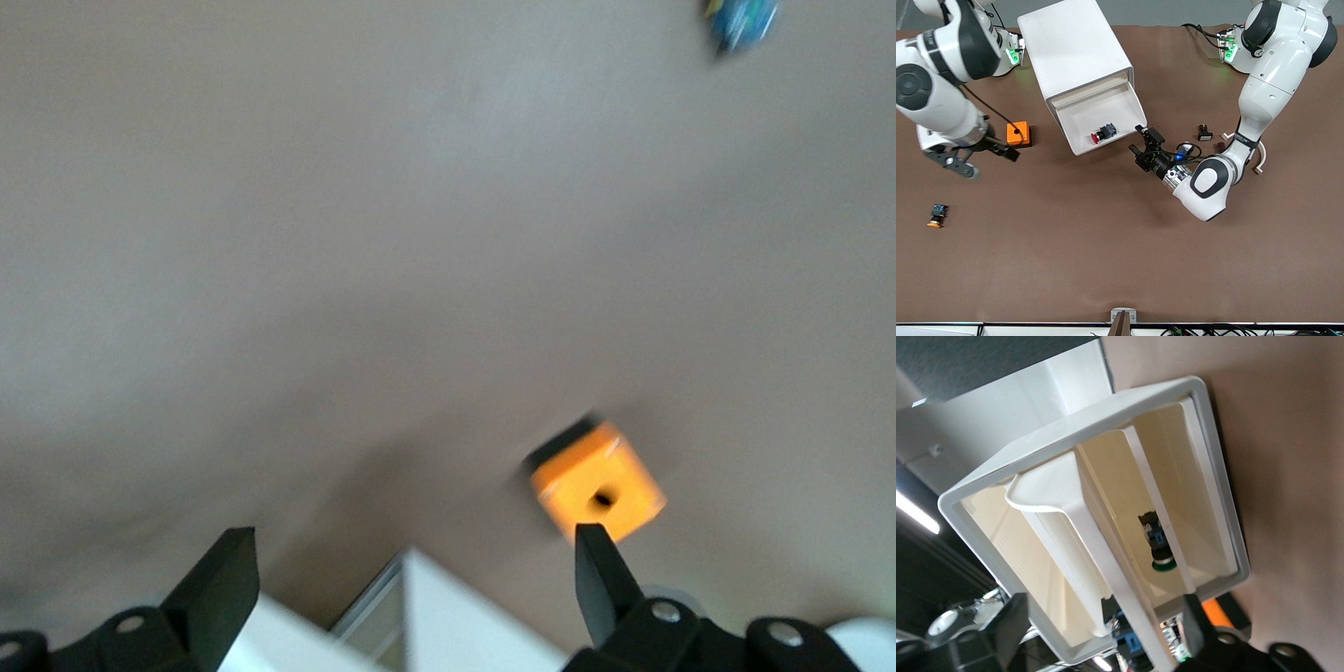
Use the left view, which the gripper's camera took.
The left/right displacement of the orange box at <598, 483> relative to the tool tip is 0.131 m to the right.
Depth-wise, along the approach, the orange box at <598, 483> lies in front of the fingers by 0.259 m.
